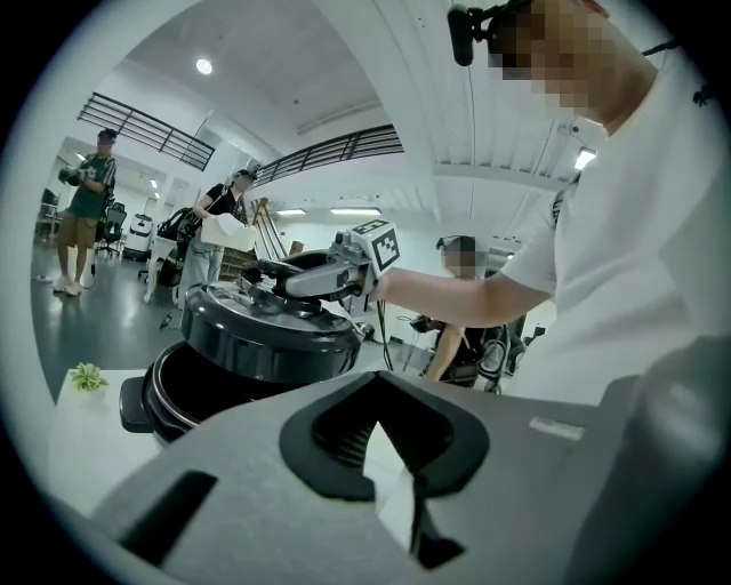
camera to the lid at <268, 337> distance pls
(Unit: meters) Maybe 0.13 meters.
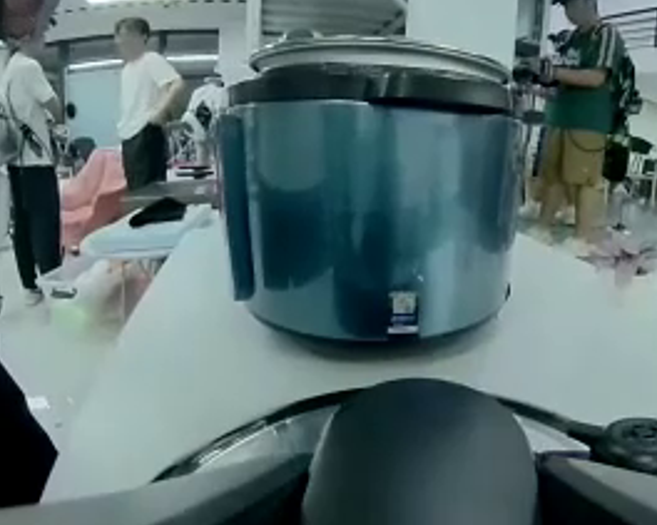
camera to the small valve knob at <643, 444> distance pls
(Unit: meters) Maybe 0.09 meters.
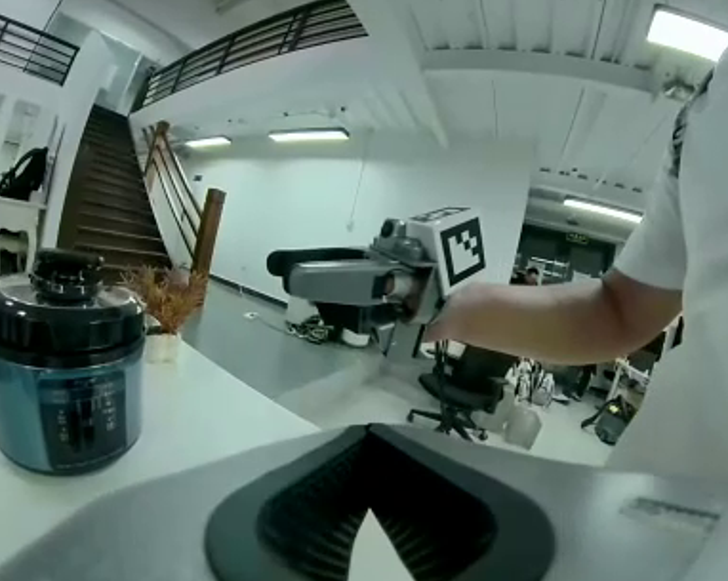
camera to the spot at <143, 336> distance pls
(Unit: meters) Maybe 0.37 meters.
